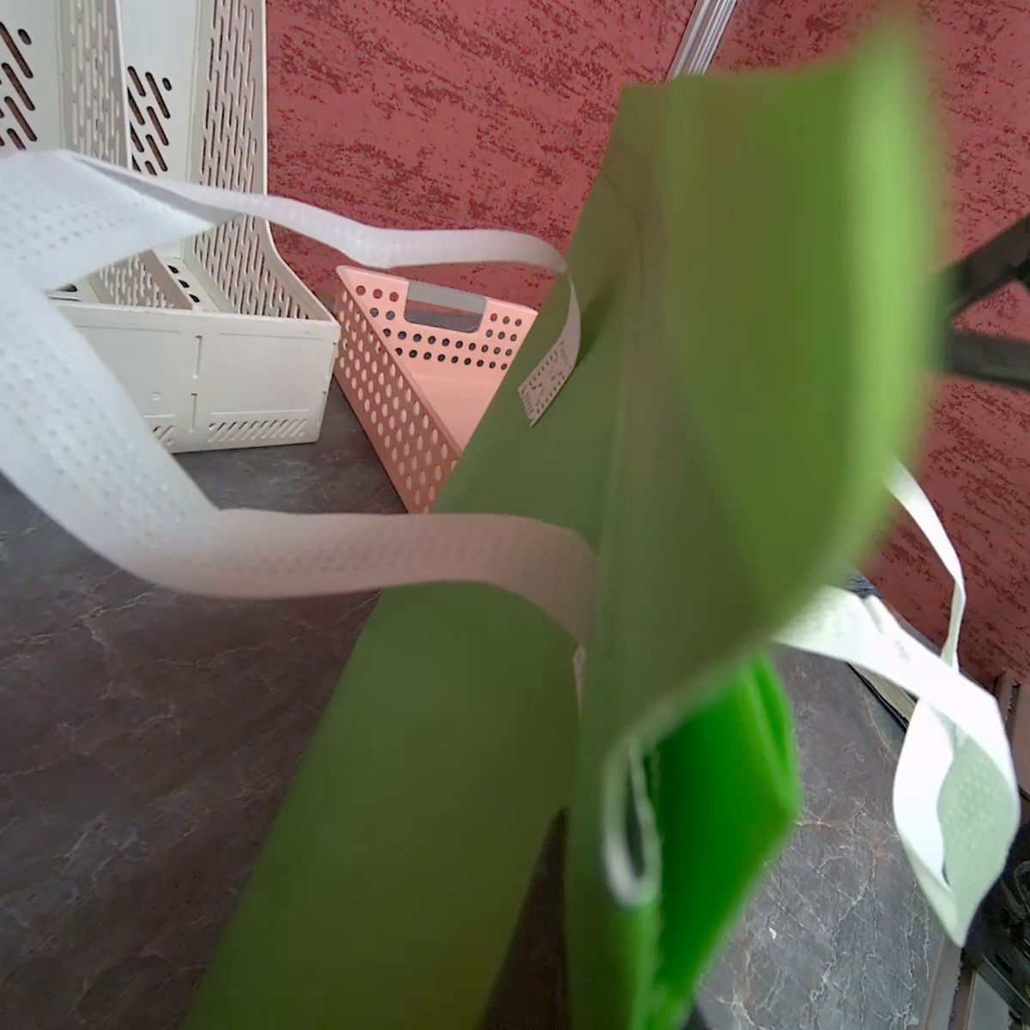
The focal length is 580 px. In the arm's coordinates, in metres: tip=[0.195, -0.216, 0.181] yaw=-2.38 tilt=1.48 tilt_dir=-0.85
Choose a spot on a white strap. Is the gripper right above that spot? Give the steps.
White strap: at (10, 227)
Going straight down, the gripper lands at: (591, 838)
Gap right in the image ~ -0.127 m
Gap up in the image ~ 0.059 m
Image right, in the arm's axes = (cos(yaw), sin(yaw)) = (cos(-2.38), sin(-2.38)) = (-0.724, -0.690)
Image up, in the arm's axes = (-sin(yaw), cos(yaw)) = (0.690, -0.724)
Move = gap right * image right + gap up * image up = -0.127 * (-0.724, -0.690) + 0.059 * (0.690, -0.724) = (0.133, 0.045) m
New position = tip + move = (0.195, -0.216) + (0.133, 0.045) = (0.328, -0.171) m
Length of the move = sqrt(0.133**2 + 0.045**2) = 0.140 m
Lined up (within 0.02 m)? 0.140 >= 0.02, so no
